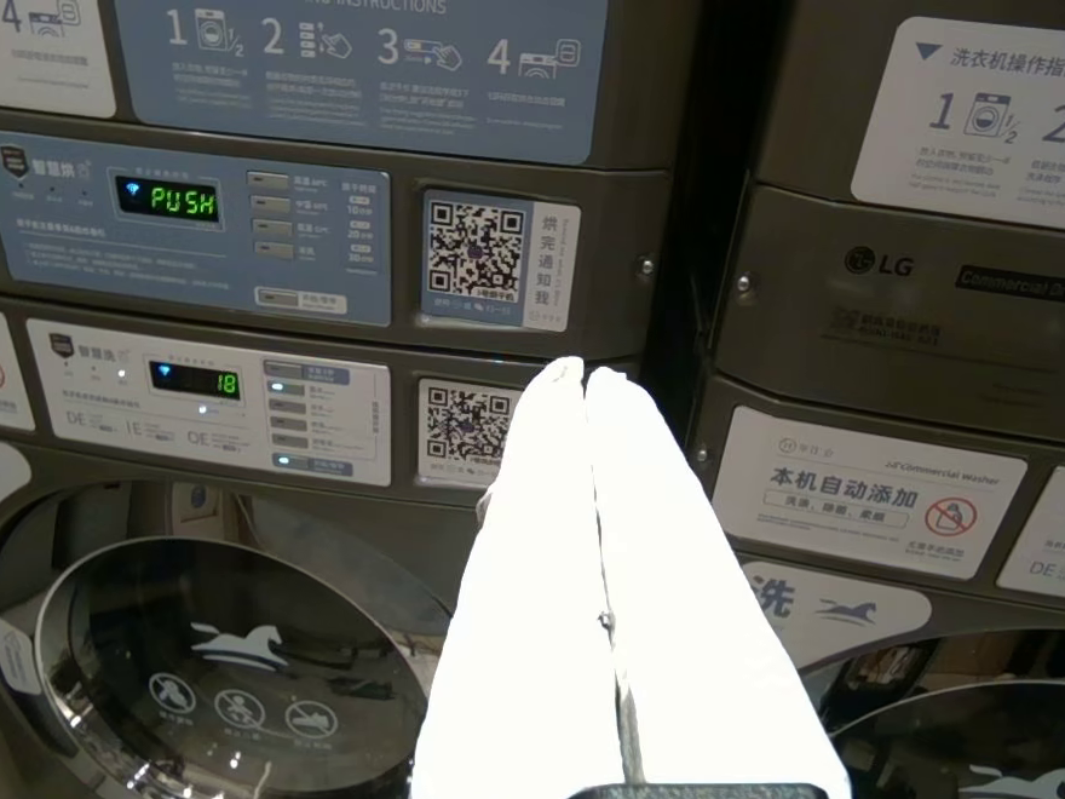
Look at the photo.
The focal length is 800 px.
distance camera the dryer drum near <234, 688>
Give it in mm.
801 millimetres

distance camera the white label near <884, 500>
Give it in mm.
556 millimetres

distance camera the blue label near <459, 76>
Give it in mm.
461 millimetres

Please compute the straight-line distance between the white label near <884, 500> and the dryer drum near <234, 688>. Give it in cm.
62.4 centimetres

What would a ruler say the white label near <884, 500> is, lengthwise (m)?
0.191 metres

